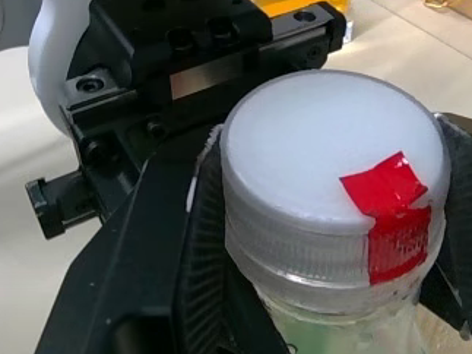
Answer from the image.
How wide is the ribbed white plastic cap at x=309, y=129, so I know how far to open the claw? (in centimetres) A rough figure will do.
Around 3 centimetres, I'd say.
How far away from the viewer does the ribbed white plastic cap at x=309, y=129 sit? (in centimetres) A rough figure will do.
It's about 9 centimetres away.
